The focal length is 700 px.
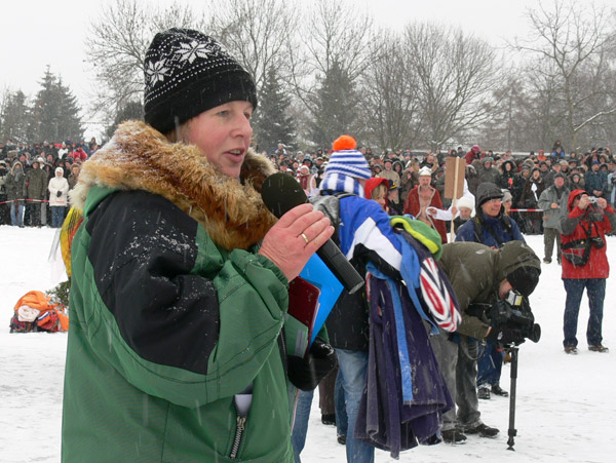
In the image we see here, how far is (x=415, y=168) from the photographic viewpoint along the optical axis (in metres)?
18.8

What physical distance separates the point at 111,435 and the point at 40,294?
8822 mm

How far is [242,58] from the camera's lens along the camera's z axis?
128ft

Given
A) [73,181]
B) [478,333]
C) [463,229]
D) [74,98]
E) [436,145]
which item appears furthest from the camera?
[74,98]

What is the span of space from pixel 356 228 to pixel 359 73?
38.4 m

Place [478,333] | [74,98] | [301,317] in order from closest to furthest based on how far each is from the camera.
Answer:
[301,317]
[478,333]
[74,98]

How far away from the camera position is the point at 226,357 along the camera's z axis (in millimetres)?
1375

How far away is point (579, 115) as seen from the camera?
136 feet

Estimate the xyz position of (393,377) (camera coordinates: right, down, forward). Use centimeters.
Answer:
(46, 79, 377)

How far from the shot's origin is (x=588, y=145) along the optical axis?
1832 inches

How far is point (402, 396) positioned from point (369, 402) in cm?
20

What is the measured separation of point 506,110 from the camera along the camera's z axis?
46469 millimetres

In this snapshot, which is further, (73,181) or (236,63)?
(73,181)

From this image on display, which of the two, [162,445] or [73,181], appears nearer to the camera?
[162,445]

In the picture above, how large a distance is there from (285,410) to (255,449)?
0.44ft

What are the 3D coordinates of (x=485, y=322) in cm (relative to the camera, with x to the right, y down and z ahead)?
(143, 74, 565)

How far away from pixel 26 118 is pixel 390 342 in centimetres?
6511

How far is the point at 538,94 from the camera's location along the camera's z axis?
42.1 meters

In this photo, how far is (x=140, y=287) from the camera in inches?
53.4

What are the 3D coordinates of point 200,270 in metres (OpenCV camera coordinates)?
(-0.23, 0.08, 1.49)

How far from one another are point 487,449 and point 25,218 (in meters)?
18.4

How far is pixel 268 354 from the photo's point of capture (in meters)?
1.44

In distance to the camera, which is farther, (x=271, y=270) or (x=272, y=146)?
(x=272, y=146)
